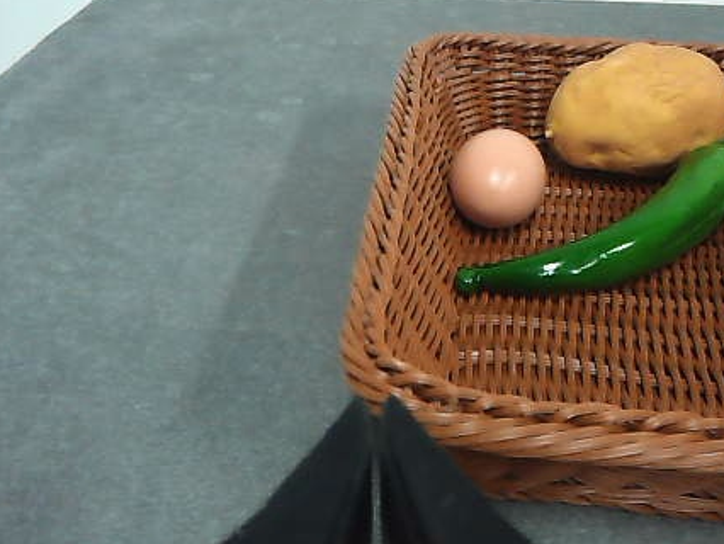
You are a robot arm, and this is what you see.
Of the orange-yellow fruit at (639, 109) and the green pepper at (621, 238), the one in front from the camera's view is the green pepper.
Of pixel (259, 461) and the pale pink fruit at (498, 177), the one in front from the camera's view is pixel (259, 461).
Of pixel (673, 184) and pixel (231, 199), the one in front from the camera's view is pixel (673, 184).
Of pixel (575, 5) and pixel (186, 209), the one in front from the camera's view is pixel (186, 209).
